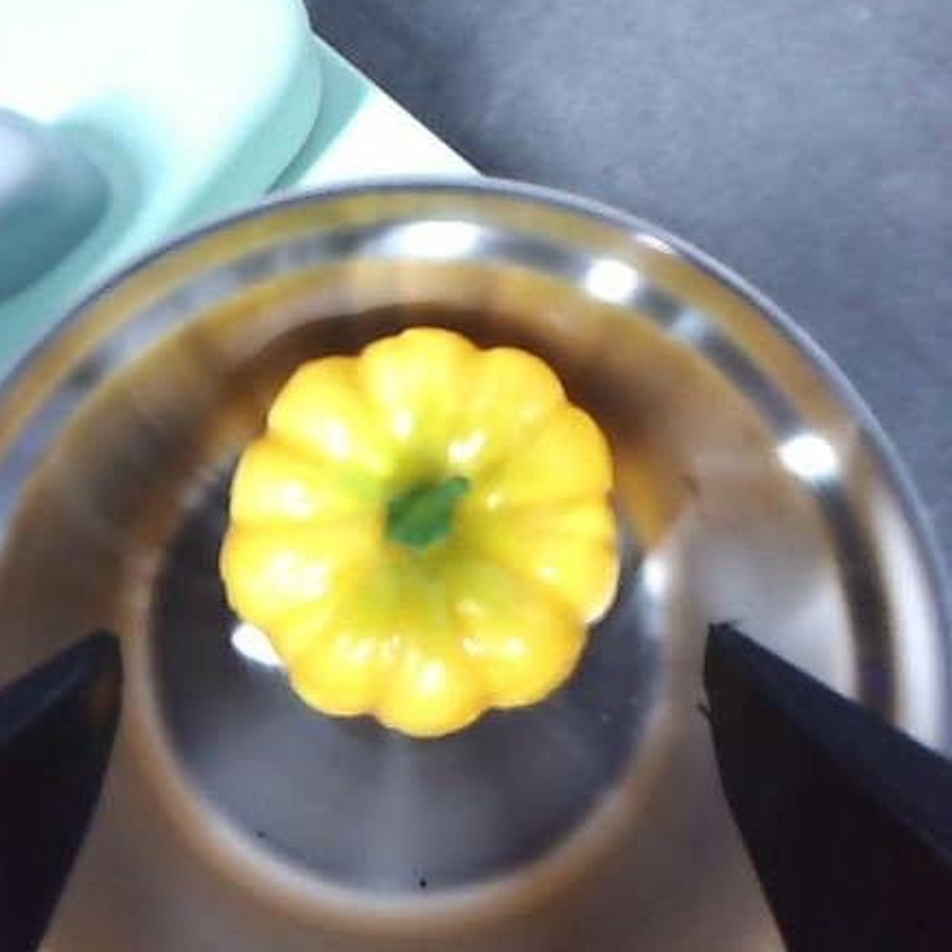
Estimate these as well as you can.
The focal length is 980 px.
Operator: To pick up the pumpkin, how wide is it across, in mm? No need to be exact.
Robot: 73
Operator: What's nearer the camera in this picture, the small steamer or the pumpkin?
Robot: small steamer
